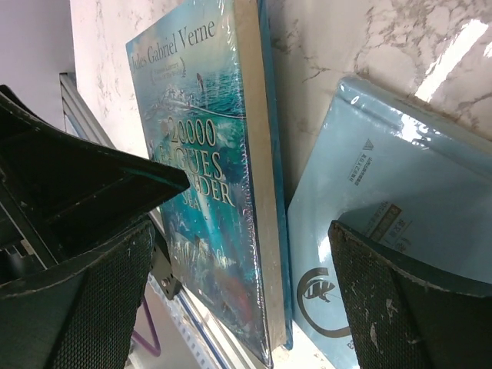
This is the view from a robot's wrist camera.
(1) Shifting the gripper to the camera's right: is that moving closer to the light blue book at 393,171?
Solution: yes
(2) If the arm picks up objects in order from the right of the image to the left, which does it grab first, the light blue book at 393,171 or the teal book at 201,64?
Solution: the light blue book
